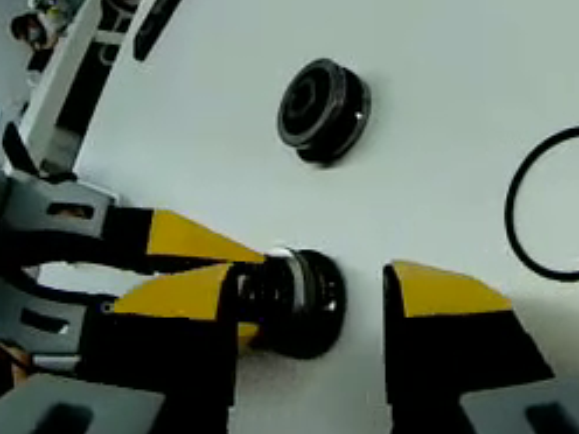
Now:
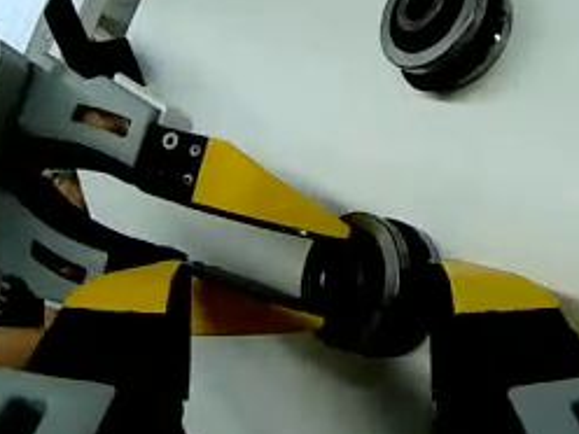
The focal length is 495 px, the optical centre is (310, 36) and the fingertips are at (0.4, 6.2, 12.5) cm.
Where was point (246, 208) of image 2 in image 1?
[189, 251]
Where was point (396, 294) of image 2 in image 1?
[302, 304]
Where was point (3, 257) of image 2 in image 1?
out of view
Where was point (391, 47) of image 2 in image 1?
[284, 134]
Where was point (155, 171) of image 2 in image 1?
[116, 238]
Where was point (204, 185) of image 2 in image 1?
[154, 240]
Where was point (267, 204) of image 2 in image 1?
[203, 247]
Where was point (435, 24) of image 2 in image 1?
[311, 111]
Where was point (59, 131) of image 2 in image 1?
[37, 223]
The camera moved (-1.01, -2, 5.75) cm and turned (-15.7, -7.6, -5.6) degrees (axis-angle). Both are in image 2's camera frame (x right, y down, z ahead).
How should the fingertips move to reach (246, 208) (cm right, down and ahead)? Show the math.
Match in image 1: (189, 251)
Lens distortion: too large to triangulate
Estimated depth ≈ 13.1 cm
Right of the camera ≈ -1.8 cm
Down from the camera ≈ 4.8 cm
Offset = (right, down, depth) − fingertips = (-1.8, 4.8, 13.1) − (0.4, 6.2, 12.5) = (-2.2, -1.4, 0.6) cm
Is that point where the fingertips would close? maybe
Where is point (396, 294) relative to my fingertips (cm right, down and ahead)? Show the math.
Match in image 1: (302, 304)
Lens distortion: large, but it mostly cancels out here
Corrected for the turn = (302, 304) rotated by (15.7, 7.6, 5.6) degrees = (348, 150)
Parallax in y = 150 − 294 = -144 px
Pixels from centre = 150 − 36 = 114 px
Depth = (focal length × move down − pixels from centre × move ahead) / parallax = (495 × (-2) − 114 × 5.75) / (-144) = (-990 − 655.5) / (-144) = -1645.5 / (-144) = 11.4 cm
Right of the camera ≈ 2.2 cm
Down from the camera ≈ 6.6 cm
Offset = (right, down, depth) − fingertips = (2.2, 6.6, 11.4) − (0.4, 6.2, 12.5) = (1.8, 0.4, -1.1) cm
Is that point where the fingertips would close? yes
